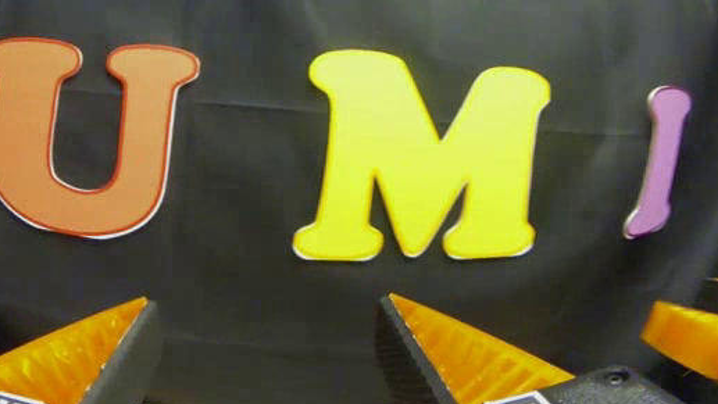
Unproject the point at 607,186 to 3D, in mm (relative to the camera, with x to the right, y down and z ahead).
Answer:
(373, -7, 594)

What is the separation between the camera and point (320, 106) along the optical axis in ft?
1.665

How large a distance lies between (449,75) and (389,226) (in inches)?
8.92

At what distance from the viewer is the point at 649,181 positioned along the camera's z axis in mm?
607

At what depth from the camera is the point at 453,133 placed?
54.3 centimetres

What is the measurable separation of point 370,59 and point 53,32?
1.331 ft

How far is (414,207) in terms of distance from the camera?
1.804 feet

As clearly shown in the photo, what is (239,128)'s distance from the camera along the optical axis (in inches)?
19.45

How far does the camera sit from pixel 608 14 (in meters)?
0.556

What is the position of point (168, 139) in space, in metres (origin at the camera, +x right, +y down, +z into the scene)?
(-0.221, -0.078, 0.479)

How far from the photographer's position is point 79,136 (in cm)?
45.6

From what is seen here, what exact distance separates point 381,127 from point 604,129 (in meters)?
0.339

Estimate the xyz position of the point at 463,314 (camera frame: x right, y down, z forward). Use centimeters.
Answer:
(15.1, 18.5, 60.9)

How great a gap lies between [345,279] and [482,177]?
0.227 metres

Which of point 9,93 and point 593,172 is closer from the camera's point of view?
point 9,93

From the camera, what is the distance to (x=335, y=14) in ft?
1.605

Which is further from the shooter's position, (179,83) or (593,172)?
(593,172)

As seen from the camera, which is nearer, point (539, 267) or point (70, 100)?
point (70, 100)

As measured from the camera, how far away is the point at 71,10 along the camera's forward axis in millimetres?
418

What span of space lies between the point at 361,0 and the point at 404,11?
0.188 feet

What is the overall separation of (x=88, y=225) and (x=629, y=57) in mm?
806
